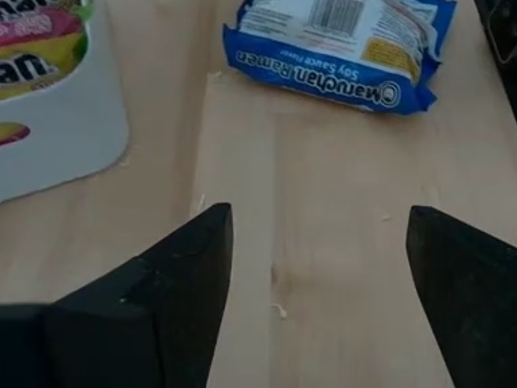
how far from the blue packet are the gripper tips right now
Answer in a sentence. The distance separating the blue packet from the fingertips is 180 millimeters.
